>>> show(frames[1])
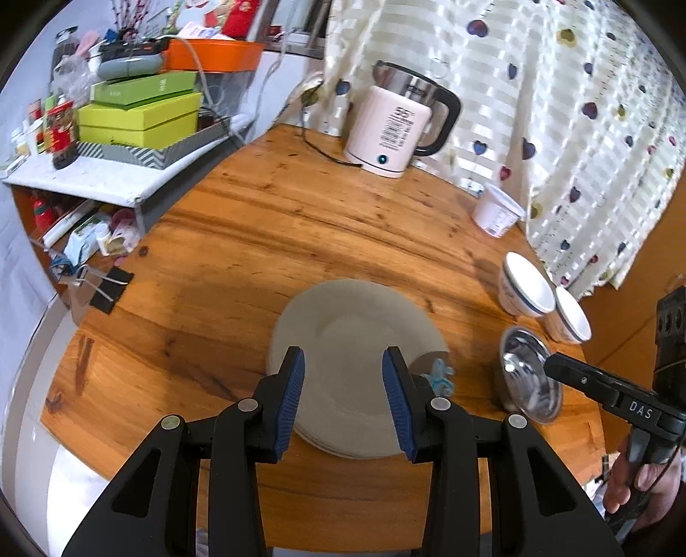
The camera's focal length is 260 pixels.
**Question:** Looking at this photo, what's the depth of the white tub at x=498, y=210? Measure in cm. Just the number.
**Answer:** 47.1

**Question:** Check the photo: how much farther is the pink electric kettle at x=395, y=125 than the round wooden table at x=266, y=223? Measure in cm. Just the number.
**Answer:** 12.9

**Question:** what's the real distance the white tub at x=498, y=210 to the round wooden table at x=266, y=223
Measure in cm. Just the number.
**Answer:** 46.3

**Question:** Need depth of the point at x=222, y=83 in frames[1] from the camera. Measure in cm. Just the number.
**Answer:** 42.6

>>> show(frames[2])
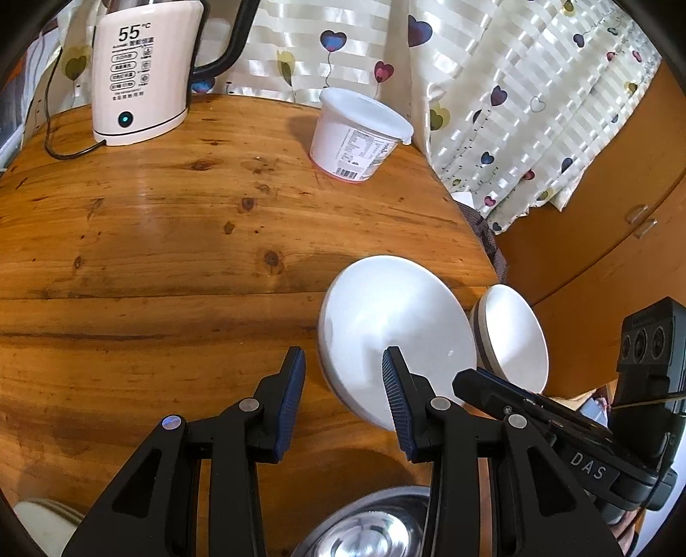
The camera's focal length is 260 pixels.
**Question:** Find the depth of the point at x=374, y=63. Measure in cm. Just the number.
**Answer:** 36.8

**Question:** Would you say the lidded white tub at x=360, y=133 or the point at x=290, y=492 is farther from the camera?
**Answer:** lidded white tub at x=360, y=133

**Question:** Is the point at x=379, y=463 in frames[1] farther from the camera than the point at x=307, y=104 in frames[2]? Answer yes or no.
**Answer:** no

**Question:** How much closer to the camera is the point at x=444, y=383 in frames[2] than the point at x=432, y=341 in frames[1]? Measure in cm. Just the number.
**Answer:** 6.6

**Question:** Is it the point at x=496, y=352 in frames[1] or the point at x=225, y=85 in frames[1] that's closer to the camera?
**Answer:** point at x=496, y=352 in frames[1]

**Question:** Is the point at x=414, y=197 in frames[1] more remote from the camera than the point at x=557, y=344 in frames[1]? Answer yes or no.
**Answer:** yes

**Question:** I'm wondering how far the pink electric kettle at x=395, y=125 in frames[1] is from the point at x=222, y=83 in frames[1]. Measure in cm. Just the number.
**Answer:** 41.0

